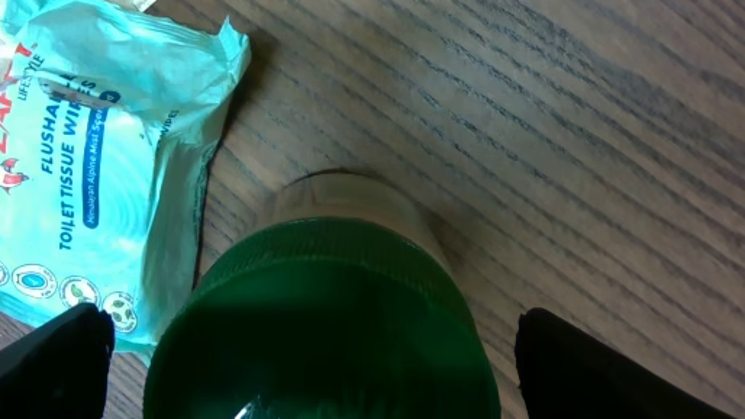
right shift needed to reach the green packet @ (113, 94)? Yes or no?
No
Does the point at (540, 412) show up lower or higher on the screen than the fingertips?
The point at (540, 412) is lower in the picture.
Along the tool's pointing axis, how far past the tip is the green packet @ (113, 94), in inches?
About 2.0 in, forward only.
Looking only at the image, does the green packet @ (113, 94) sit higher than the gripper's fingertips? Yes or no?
Yes.
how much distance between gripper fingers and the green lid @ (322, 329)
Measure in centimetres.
Close to 1.4 cm.
